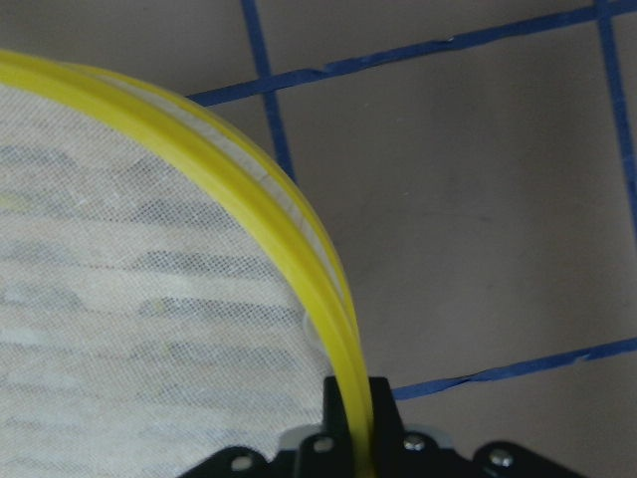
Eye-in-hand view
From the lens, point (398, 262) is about 333 millimeters away.
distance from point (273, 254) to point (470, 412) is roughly 287 millimeters
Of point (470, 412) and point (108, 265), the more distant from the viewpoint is point (470, 412).
